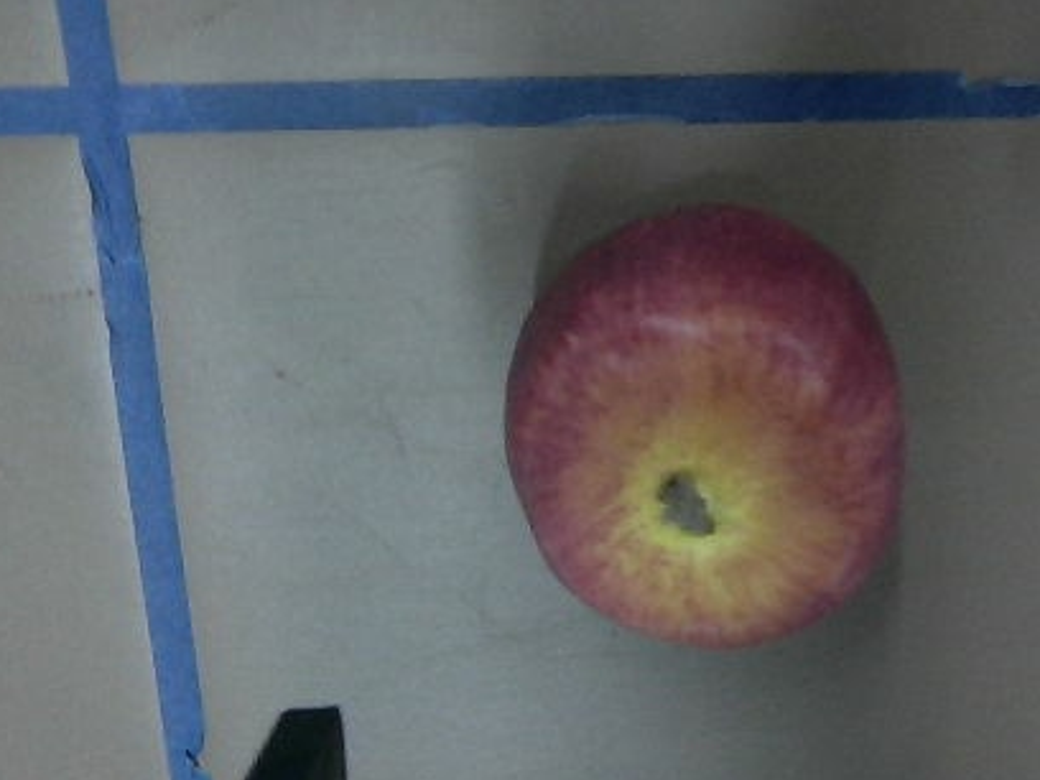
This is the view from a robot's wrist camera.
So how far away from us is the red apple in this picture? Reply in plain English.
Around 19.5 centimetres.
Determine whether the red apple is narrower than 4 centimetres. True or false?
False.
